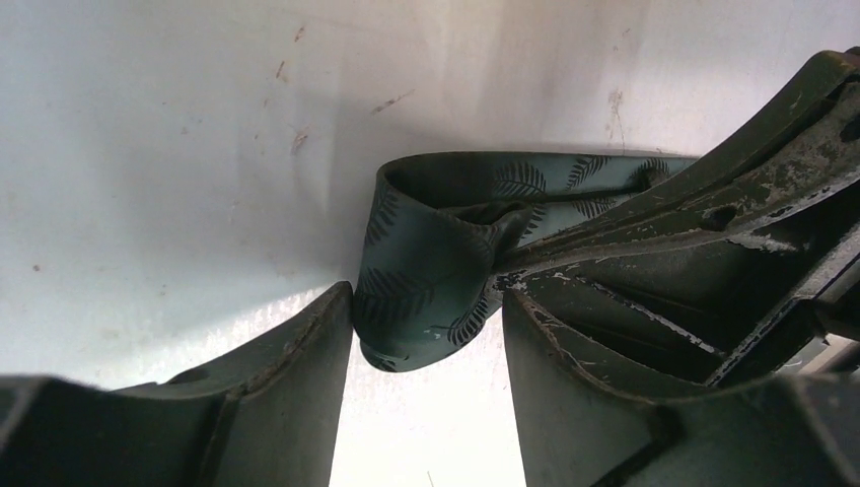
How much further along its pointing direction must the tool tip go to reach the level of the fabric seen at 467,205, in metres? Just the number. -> 0.039
